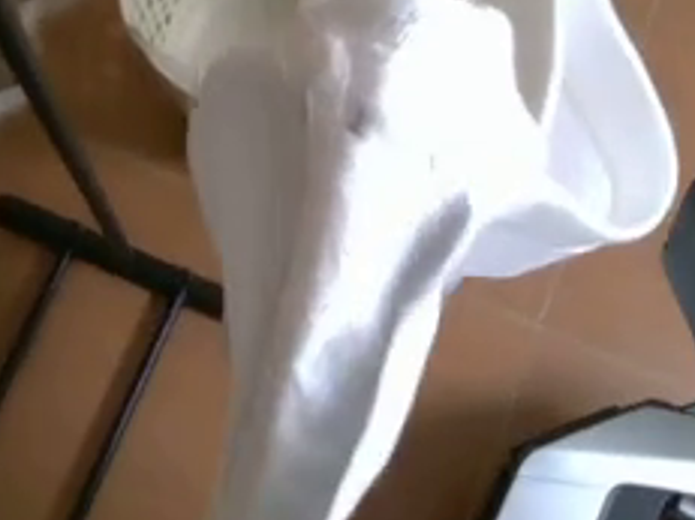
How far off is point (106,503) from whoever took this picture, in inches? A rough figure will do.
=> 47 in
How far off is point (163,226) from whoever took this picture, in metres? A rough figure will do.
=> 1.27 m
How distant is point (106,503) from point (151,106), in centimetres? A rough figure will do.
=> 53 cm
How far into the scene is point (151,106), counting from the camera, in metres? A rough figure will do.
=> 1.32 m
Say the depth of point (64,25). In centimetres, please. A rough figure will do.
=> 134 cm
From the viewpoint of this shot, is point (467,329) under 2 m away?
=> yes
